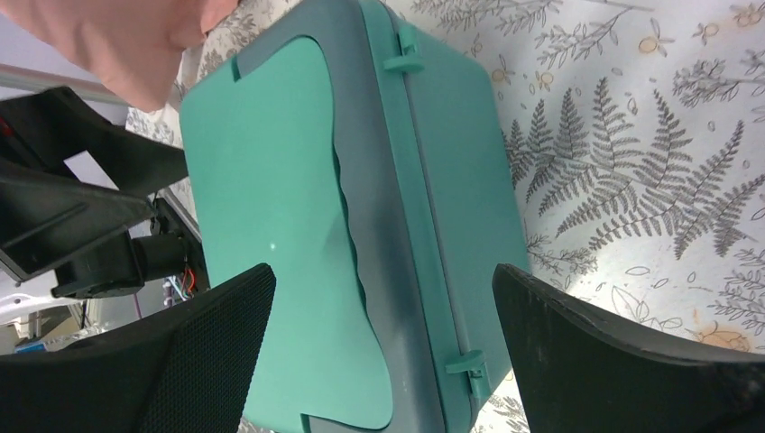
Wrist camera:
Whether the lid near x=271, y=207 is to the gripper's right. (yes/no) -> no
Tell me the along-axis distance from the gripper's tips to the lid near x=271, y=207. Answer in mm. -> 47 millimetres
